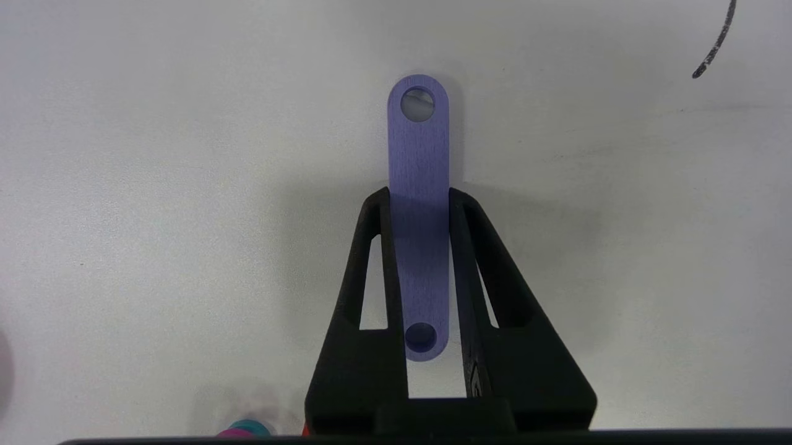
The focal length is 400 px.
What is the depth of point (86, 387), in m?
0.14
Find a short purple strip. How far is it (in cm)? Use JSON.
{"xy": [417, 154], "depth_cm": 11.1}
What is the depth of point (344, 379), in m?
0.07
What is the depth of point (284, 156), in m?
0.12
